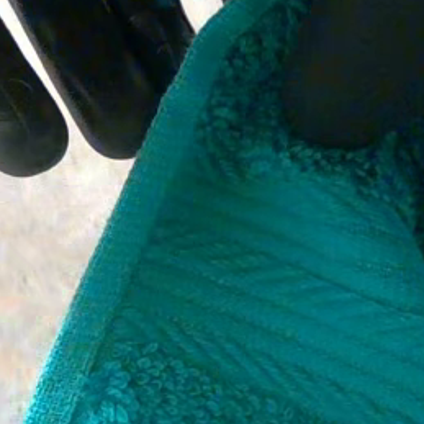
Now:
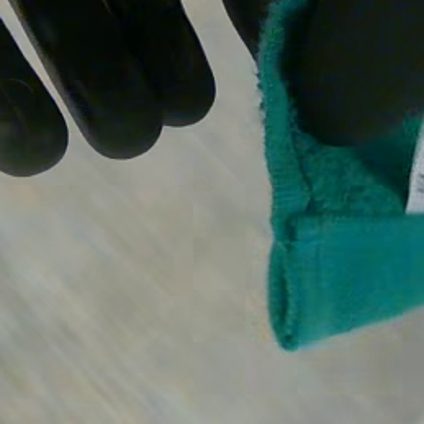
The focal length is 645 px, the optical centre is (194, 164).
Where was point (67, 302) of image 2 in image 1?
out of view
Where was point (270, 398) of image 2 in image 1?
out of view
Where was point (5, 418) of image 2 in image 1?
out of view
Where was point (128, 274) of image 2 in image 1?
out of view
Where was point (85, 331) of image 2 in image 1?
out of view
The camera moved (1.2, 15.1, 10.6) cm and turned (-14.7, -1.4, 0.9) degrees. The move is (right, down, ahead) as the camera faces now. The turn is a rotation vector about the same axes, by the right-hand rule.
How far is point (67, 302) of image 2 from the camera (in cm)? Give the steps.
In image 1: out of view, so can't triangulate
Estimated depth ≈ 59.0 cm
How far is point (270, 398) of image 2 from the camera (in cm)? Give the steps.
In image 1: out of view, so can't triangulate
Estimated depth ≈ 58.1 cm
